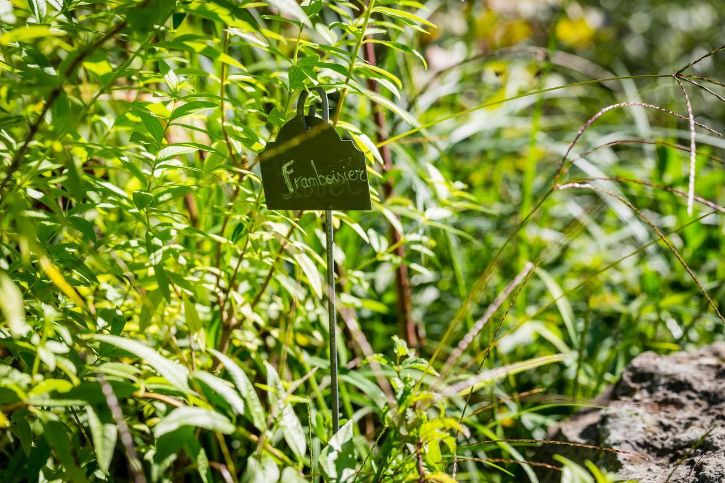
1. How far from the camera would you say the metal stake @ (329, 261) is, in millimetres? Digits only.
539
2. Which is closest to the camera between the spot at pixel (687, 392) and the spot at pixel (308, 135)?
spot at pixel (308, 135)
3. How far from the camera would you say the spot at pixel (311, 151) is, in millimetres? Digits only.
526
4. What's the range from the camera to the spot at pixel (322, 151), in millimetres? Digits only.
523
